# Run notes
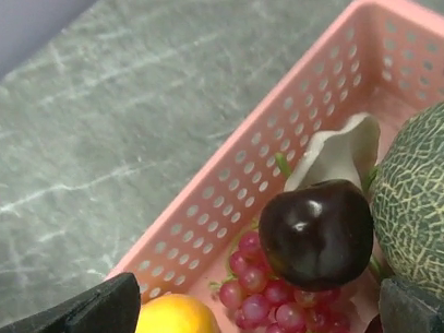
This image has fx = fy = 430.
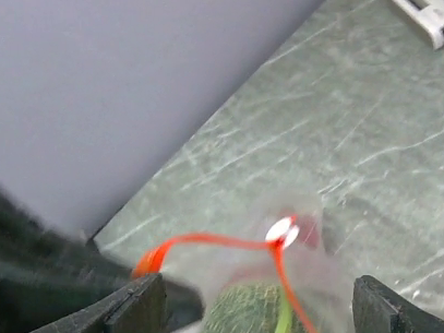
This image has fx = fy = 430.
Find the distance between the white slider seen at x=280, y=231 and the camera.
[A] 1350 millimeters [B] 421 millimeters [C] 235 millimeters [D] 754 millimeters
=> C
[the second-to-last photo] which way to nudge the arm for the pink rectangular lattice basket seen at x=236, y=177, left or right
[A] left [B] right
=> A
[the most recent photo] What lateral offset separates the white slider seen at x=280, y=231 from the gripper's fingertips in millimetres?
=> 6 millimeters to the right.
